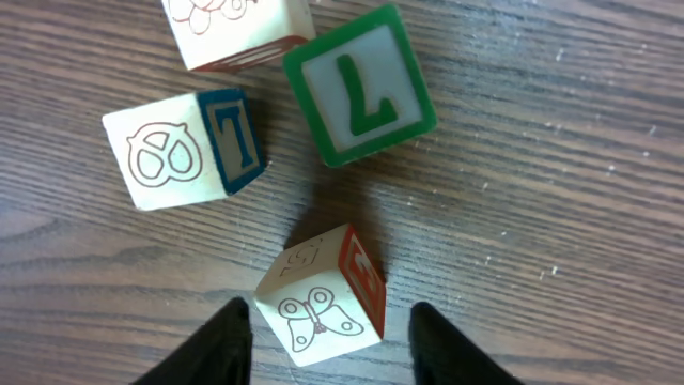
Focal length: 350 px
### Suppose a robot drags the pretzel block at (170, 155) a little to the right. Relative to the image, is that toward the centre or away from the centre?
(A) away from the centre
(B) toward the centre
B

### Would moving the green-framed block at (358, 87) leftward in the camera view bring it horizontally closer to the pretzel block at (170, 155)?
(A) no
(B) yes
B

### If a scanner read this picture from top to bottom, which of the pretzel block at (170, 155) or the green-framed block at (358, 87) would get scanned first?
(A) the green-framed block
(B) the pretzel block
A

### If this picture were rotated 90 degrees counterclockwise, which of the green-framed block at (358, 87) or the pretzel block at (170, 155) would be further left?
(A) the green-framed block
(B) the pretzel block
A

